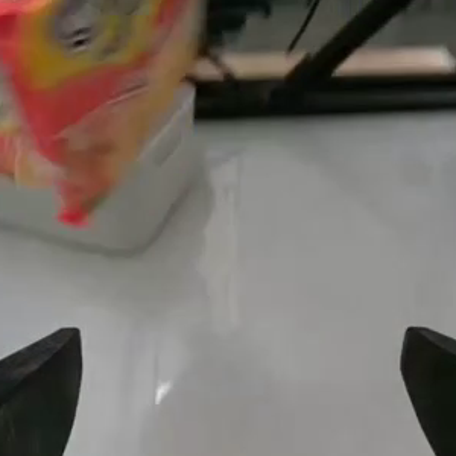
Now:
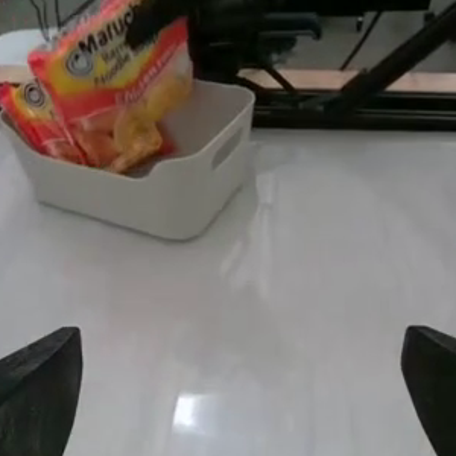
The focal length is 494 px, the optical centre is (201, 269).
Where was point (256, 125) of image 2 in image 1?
[199, 118]
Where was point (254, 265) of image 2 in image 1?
[207, 272]
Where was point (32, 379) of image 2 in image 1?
on the gripper
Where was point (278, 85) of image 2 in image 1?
[220, 77]
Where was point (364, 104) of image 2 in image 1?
[312, 88]
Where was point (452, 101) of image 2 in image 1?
[401, 79]
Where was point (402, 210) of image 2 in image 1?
[357, 200]
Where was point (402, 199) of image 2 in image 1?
[356, 188]
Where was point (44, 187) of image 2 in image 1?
out of view
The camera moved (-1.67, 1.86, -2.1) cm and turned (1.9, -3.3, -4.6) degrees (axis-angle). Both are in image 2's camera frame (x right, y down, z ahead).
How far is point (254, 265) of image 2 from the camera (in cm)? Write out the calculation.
In image 1: (207, 272)
Lens distortion: small
With the camera's turn undone = (207, 272) rotated by (-1.9, 3.3, 4.6) degrees = (235, 290)
Parallax in y = 290 - 265 = 25 px
Pixels from centre = 290 - 269 = 21 px
Depth = (focal length * move down - pixels from centre * move ahead) / parallax = (494 * 1.86 - 21 * (-2.1)) / 25 = (918.84 - (-44.1)) / 25 = 962.94 / 25 = 38.5 cm
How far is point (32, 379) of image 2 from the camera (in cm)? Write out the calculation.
In image 1: it moves with the camera, so can't triangulate
Estimated depth ~ 8.1 cm
